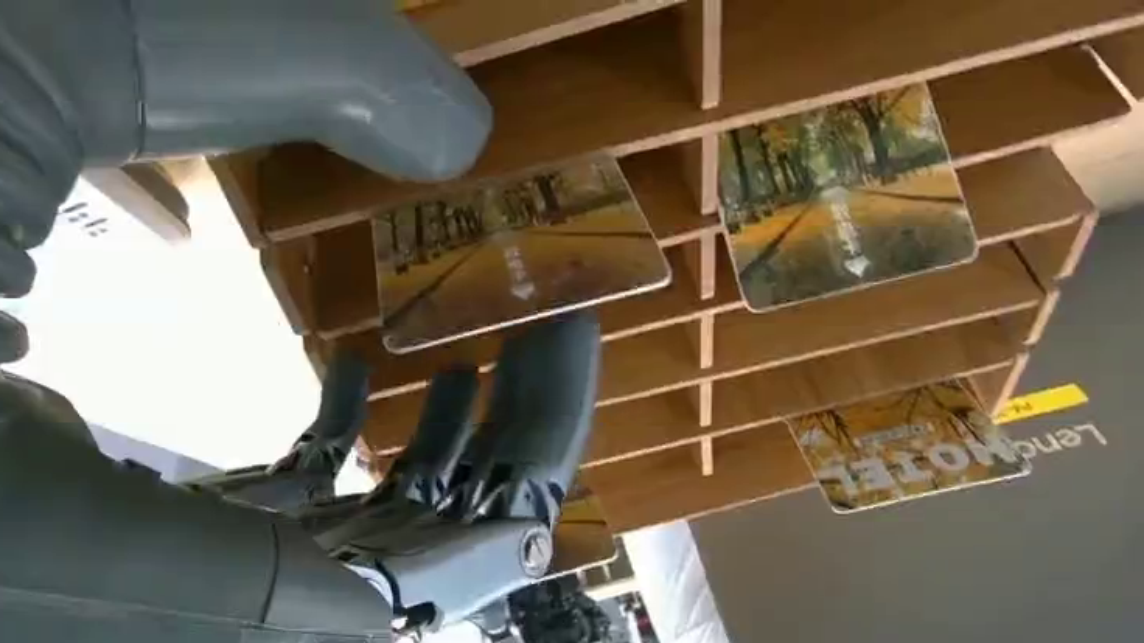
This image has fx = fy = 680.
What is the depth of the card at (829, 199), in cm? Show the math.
Real size: about 5.2 cm
Endpoints: (726, 226), (953, 169)
Size in pixels = sqrt((953 - 726)^2 + (226 - 169)^2) = 234 px
Depth = focal length * real size / size in pixels = 680 * 5.2 / 234 = 15.1 cm
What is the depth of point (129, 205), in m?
0.197
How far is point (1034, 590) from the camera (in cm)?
30.6
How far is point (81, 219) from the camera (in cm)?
19.4
